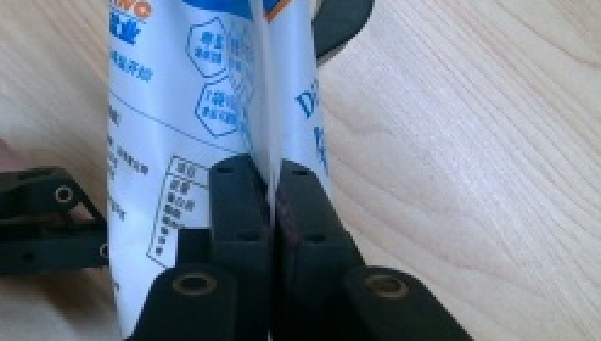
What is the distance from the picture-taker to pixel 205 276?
7.4cm

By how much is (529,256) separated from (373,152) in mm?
90

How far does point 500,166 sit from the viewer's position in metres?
0.270

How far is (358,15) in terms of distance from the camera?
17.5cm

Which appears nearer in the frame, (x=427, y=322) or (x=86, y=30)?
(x=427, y=322)

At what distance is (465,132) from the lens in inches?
10.52

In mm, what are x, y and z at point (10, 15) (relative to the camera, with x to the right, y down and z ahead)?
(-136, -73, 232)

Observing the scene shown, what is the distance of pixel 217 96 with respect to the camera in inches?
5.04

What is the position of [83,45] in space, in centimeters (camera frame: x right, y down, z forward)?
(-10.2, -5.9, 23.7)

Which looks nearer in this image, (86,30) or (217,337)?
(217,337)

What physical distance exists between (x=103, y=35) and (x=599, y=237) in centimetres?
25.5

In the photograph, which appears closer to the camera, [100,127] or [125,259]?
[125,259]

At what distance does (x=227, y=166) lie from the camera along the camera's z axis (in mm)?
113

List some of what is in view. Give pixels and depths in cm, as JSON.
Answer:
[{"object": "pouch", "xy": [210, 98], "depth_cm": 12.8}]

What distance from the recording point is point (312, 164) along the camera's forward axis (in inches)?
4.96

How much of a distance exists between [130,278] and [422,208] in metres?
0.163

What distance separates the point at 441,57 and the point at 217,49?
16.5cm

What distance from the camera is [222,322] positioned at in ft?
0.212
